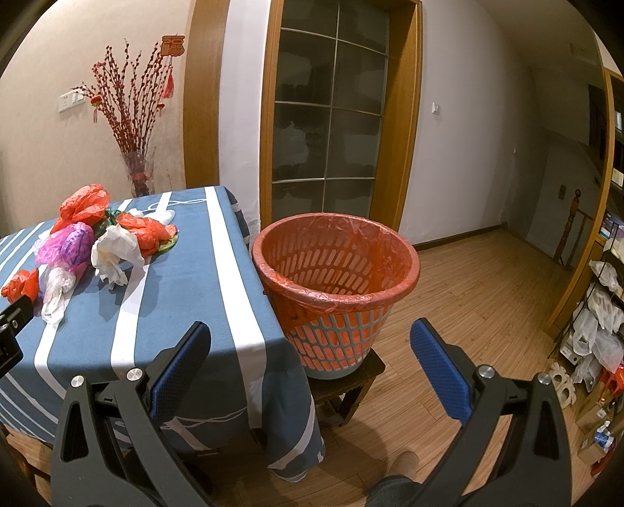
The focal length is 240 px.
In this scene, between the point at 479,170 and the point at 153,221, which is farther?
the point at 479,170

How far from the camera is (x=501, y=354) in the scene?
1.003 metres

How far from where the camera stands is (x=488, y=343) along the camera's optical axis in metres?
1.090

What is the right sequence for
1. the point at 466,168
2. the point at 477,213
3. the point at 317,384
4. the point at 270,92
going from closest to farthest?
the point at 317,384 → the point at 270,92 → the point at 466,168 → the point at 477,213

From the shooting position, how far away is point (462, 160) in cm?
173.4

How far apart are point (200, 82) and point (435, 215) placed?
1967 millimetres

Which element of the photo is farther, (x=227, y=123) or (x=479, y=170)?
(x=479, y=170)

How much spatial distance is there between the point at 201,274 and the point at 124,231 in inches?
4.62

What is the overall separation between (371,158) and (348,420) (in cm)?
165.9

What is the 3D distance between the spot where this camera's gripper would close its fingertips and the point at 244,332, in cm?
11.5

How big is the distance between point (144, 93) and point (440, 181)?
79.38 inches

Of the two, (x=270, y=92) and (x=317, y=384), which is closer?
(x=317, y=384)

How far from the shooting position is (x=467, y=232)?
7.633 ft

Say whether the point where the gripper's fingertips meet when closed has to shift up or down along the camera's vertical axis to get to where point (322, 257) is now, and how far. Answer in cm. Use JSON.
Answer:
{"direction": "up", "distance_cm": 2.9}

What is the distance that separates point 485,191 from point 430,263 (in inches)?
51.50

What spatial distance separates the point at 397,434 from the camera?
70.1 cm

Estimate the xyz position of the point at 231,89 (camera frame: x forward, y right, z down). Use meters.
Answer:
(0.841, -0.354, -0.728)

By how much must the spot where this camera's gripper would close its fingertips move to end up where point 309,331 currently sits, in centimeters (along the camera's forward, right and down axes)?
(22.2, -0.5, 8.1)

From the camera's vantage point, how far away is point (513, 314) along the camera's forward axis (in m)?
1.289

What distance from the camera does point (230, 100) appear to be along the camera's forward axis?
2.842ft

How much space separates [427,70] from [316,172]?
1135 mm

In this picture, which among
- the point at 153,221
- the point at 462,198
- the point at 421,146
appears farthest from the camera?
the point at 462,198

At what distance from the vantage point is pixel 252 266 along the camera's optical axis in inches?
12.44

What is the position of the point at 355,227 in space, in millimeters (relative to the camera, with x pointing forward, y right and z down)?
(510, 92, -56)

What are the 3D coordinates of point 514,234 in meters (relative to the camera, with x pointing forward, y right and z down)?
(2.873, 3.284, -0.307)

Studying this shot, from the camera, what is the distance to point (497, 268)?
73.03 inches

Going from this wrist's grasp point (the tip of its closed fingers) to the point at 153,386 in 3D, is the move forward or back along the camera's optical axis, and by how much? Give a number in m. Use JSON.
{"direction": "back", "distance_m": 0.070}
